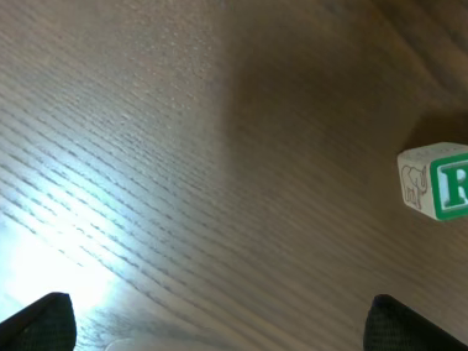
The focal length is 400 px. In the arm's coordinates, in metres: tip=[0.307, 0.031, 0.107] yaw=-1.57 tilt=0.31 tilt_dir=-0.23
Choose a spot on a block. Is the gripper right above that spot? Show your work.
Block: pixel (445, 171)
Where the gripper would land: (198, 202)
Error right in the picture ≈ 0.113 m
Error up in the picture ≈ 0.022 m
Picture right, in the arm's axes = (cos(yaw), sin(yaw)) = (cos(-1.57), sin(-1.57)) = (0.001, -1.000)
Picture up, in the arm's axes = (-sin(yaw), cos(yaw)) = (1.000, 0.001)
Move = error right * picture right + error up * picture up = 0.113 * (0.001, -1.000) + 0.022 * (1.000, 0.001) = (0.022, -0.113) m
Goal = tip + move = (0.307, 0.031) + (0.022, -0.113) = (0.329, -0.082) m
Length of the move = sqrt(0.022^2 + (-0.113)^2) = 0.115 m
Lined up (within 0.02 m)? 0.115 >= 0.02, so no
